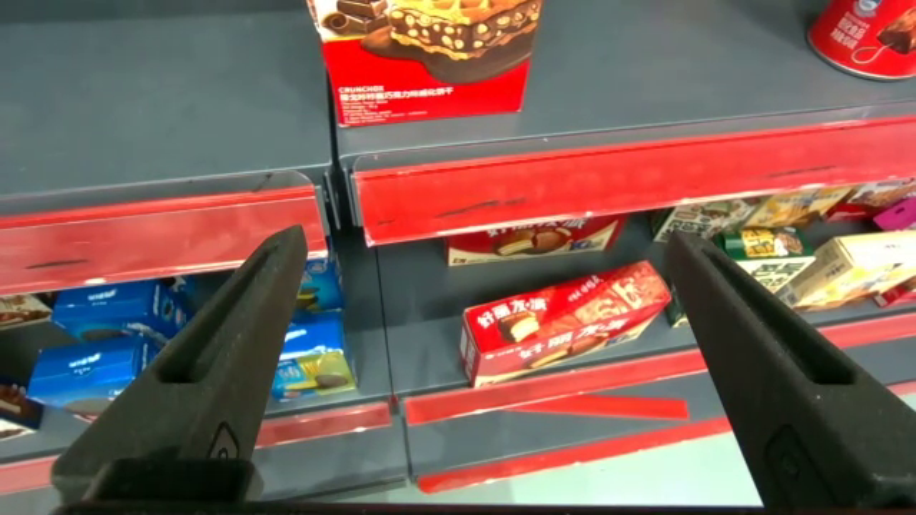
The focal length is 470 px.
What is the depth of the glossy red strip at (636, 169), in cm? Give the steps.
Actual size: about 3.4 cm
Opposite edges: (634, 145), (641, 209)
Apparent size = sqrt((641 - 634)^2 + (209 - 145)^2) = 64 px
Depth = focal length * actual size / apparent size = 470 * 3.4 / 64 = 25.0 cm
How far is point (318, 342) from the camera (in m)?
0.435
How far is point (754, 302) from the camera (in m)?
0.094
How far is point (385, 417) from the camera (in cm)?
54.3
